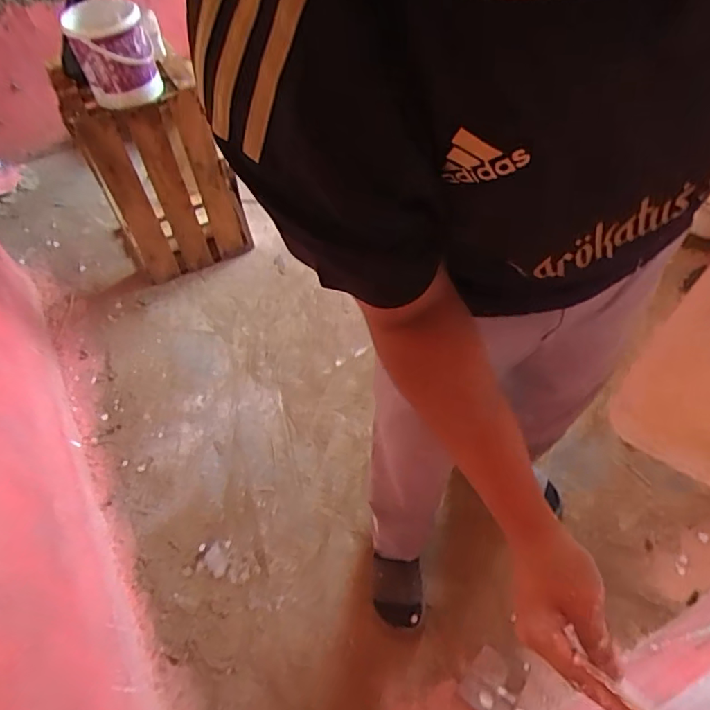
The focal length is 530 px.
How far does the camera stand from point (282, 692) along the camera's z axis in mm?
1059

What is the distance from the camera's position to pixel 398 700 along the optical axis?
104.2 cm

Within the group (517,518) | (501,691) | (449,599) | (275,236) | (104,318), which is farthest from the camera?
(275,236)

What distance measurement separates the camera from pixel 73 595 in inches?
39.47

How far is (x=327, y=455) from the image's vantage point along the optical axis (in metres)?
1.358

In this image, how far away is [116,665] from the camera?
0.998m

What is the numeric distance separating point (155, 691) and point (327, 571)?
406 mm

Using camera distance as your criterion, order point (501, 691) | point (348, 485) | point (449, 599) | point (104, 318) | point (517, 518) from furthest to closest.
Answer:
point (104, 318) → point (348, 485) → point (449, 599) → point (501, 691) → point (517, 518)

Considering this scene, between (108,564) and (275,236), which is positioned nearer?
(108,564)

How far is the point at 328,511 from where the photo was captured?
4.173 ft

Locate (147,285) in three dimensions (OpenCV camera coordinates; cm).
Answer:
(-67.8, -22.8, 174.1)

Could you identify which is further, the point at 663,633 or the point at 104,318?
the point at 104,318

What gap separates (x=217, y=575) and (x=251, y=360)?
1.943 ft

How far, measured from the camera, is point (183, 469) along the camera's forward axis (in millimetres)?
1337

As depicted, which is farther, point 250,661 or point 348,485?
point 348,485

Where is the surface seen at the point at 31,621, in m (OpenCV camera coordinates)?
(-0.509, 0.419, 0.840)

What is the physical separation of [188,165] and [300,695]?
53.68 inches

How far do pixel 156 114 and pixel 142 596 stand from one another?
1177mm

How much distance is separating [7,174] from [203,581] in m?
1.807

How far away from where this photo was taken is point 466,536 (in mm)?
1218

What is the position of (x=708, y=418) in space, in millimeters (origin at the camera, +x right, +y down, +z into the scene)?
(285, 51, 428)

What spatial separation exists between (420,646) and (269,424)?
0.642 metres

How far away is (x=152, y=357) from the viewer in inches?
61.24
